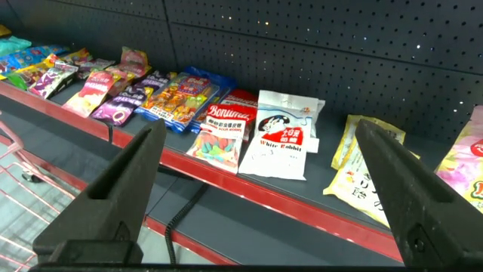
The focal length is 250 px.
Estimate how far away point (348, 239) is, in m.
0.47
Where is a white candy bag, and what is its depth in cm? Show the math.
Location: (274, 159)
Edge pixels: (255, 129), (307, 143)
Span in pixels = √((307 - 255)² + (143 - 129)²) = 54 px
Actual span ≈ 11.8 cm
Distance from the camera = focal length × actual span / span in pixels = 250 × 11.8 / 54 = 54.6 cm
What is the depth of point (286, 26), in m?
0.57
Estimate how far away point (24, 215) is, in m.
1.01
